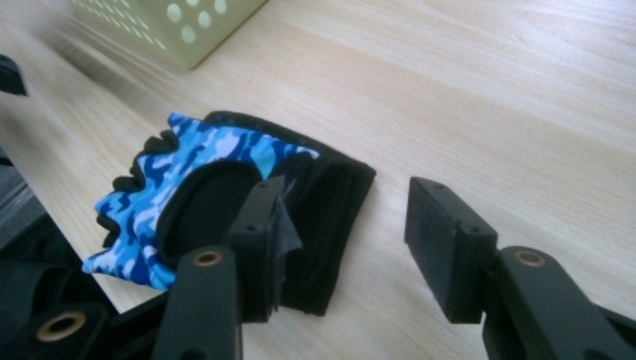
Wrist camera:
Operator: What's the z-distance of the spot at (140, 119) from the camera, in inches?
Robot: 8.4 inches
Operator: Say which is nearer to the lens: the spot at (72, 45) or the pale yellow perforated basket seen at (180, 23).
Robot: the pale yellow perforated basket seen at (180, 23)
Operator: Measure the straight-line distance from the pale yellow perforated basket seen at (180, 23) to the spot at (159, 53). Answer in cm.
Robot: 4.2 centimetres
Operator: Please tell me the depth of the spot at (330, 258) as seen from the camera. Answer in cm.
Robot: 13.4 centimetres
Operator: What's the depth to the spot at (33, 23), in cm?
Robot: 31.2 centimetres
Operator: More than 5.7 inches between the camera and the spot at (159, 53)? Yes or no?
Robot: yes
